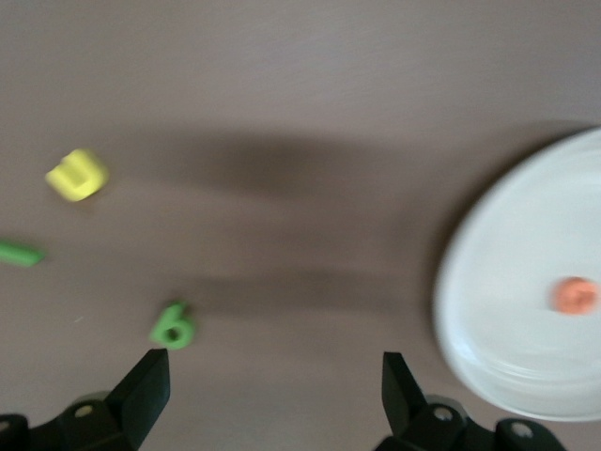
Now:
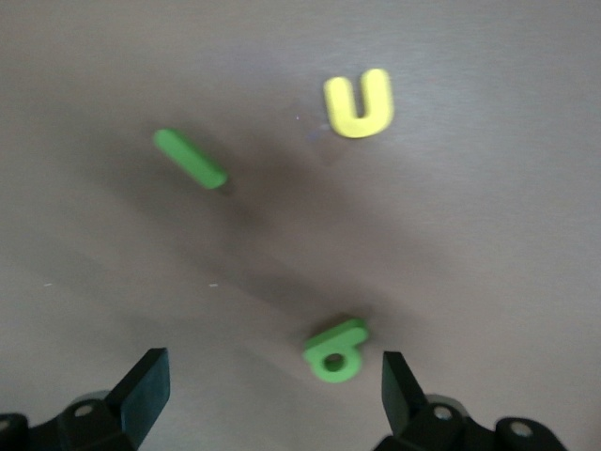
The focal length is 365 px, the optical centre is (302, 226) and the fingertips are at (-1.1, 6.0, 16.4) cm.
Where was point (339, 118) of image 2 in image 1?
[67, 192]
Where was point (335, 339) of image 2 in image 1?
[163, 320]
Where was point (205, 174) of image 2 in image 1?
[23, 258]
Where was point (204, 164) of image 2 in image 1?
[17, 254]
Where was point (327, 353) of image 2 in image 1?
[164, 330]
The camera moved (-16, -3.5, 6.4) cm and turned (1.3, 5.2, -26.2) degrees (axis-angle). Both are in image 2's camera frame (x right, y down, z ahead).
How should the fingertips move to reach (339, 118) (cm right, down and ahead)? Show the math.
Match in image 1: (67, 192)
Lens distortion: small
Without the rotation = (67, 192) rotated by (-1.3, -5.2, 26.2) degrees = (60, 85)
Parallax in x = 60 - 339 = -279 px
Pixels from centre = 60 - 302 = -242 px
Depth = (focal length × move right - pixels from centre × move ahead) / parallax = (365 × (-16) - (-242) × 6.4) / (-279) = (-5840 - (-1548.8)) / (-279) = -4291.2 / (-279) = 15.4 cm
Right of the camera = (x - centre x) × depth / focal length = (339 - 302) × 15.4 / 365 = 1.6 cm
Down from the camera = (y - centre y) × depth / focal length = (118 - 226) × 15.4 / 365 = -4.6 cm
From the fingertips = (right, down, depth) - fingertips = (1.6, -4.6, 15.4) - (-1.1, 6.0, 16.4) = (2.7, -10.6, -1.0) cm
Would closing now pinch that exact spot? no
